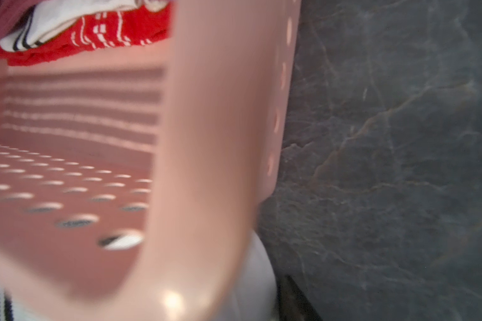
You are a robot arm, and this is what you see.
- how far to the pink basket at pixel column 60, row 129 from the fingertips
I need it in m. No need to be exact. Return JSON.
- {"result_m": 0.17}
